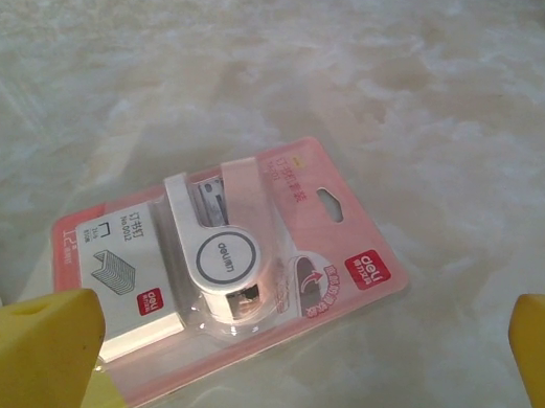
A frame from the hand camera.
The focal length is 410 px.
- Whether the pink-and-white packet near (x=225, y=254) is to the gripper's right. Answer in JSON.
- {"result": false}
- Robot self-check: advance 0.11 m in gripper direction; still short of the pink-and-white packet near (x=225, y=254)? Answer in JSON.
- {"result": false}
